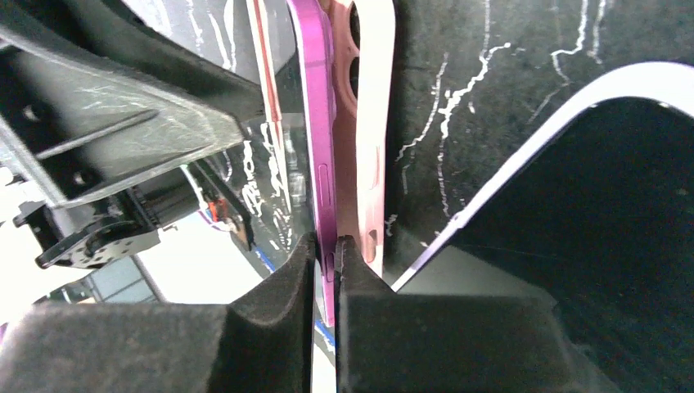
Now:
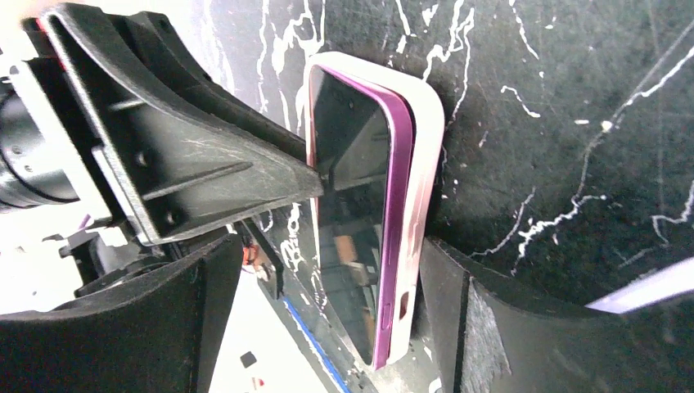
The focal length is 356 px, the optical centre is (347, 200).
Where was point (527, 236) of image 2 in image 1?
[446, 112]
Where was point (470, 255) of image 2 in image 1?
[402, 149]
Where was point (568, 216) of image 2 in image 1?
[479, 77]
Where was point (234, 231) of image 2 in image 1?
[199, 187]
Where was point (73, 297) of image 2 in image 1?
[37, 264]
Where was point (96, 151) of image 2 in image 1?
out of view
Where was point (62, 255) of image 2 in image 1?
[17, 225]
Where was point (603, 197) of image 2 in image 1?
[507, 45]
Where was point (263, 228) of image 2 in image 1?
[225, 177]
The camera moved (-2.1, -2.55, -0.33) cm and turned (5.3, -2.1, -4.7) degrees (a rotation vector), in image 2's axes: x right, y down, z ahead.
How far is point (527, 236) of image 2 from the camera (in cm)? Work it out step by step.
Match in image 1: (446, 112)
Lens distortion: small
With the camera's turn undone = (446, 112) rotated by (-5.3, 2.1, 4.7) degrees = (464, 154)
Disparity in y = 154 - 236 = -82 px
Pixels from centre = 154 - 200 = -46 px
Depth = (focal length · move down - pixels from centre · move ahead) / disparity = (356 · (-2.55) - (-46) · (-0.33)) / (-82) = (-907.8 - 15.18) / (-82) = -922.98 / (-82) = 11.3 cm
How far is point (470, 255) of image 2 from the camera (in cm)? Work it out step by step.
Match in image 1: (402, 149)
Lens distortion: small
With the camera's turn undone = (402, 149) rotated by (-5.3, 2.1, 4.7) degrees = (418, 187)
Disparity in y = 187 - 255 = -68 px
Pixels from centre = 187 - 200 = -13 px
Depth = (focal length · move down - pixels from centre · move ahead) / disparity = (356 · (-2.55) - (-13) · (-0.33)) / (-68) = (-907.8 - 4.29) / (-68) = -912.09 / (-68) = 13.4 cm
